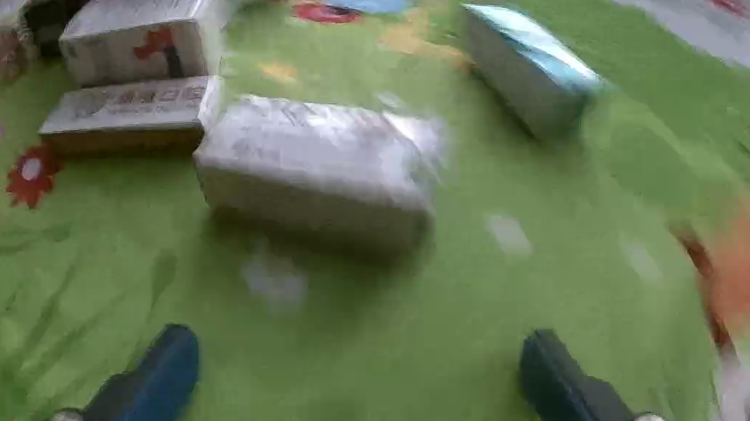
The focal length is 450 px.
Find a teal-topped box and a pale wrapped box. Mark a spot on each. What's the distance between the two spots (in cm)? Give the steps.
Teal-topped box: pixel (530, 67), depth ≈ 15.7 cm
Pale wrapped box: pixel (315, 176), depth ≈ 12.2 cm
Gap across the image ≈ 9.0 cm
Depth gap = 15.7 - 12.2 = 3.5 cm
Distance = √(gap across the image² + depth gap²) = √(9.0² + 3.5²) = 9.7 cm
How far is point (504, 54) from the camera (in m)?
0.167
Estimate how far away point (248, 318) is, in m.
0.123
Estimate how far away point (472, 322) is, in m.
0.123
